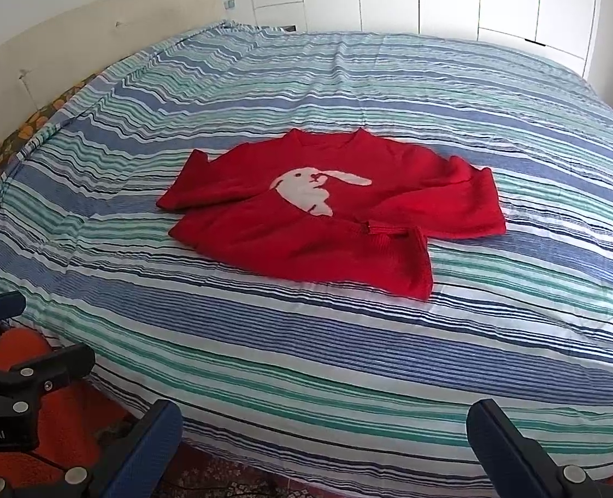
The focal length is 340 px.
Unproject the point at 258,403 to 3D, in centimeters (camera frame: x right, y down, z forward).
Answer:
(-4.5, 13.6, 27.7)

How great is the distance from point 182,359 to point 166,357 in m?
0.02

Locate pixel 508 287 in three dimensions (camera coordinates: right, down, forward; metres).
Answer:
(0.228, 0.036, 0.332)

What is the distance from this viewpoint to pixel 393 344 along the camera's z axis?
0.989 ft

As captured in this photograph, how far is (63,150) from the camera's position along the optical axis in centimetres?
66.6

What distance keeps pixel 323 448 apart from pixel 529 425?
0.607 feet

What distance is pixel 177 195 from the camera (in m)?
0.53

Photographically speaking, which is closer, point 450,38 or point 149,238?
point 149,238

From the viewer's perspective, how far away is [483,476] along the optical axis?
19.4 centimetres

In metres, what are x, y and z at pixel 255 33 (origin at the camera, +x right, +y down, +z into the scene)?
(-0.268, -1.129, 1.470)

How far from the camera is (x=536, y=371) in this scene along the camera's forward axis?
254 mm

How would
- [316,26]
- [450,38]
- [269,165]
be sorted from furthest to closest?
[316,26], [450,38], [269,165]

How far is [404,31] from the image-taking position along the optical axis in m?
1.86

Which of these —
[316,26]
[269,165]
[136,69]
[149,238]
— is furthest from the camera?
[316,26]

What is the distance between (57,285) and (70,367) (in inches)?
16.17

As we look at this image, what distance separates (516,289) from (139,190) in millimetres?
643

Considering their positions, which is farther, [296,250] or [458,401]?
[296,250]

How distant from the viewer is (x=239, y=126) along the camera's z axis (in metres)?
0.71

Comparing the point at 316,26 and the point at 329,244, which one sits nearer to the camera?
the point at 329,244

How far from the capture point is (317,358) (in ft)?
0.99

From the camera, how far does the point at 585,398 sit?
0.724ft

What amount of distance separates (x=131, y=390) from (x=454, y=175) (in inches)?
20.26

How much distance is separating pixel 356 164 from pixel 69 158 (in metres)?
0.68
